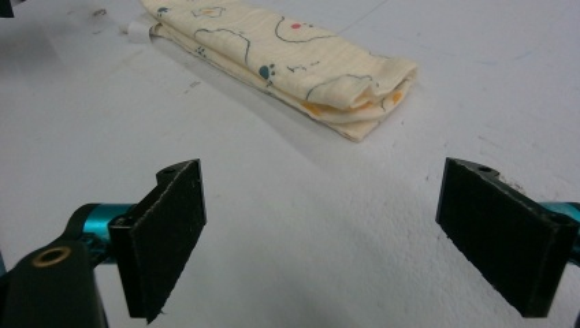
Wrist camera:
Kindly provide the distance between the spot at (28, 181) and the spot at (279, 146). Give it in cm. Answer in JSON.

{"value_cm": 18}

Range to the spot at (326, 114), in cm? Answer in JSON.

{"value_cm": 18}

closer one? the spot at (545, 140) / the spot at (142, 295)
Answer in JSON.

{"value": "spot at (142, 295)"}

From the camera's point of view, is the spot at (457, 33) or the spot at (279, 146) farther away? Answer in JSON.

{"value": "spot at (457, 33)"}

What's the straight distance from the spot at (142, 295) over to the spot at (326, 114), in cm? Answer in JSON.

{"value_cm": 14}

